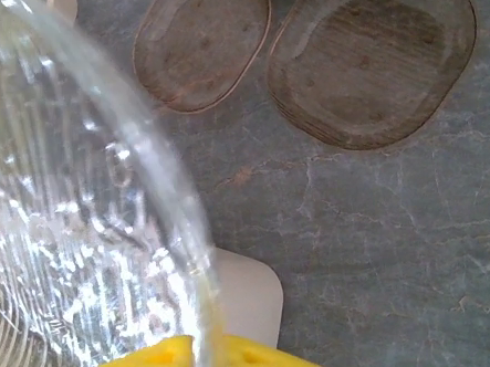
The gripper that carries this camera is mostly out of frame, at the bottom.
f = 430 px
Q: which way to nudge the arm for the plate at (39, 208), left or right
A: Left
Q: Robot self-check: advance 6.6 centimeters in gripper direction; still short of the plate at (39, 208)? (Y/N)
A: N
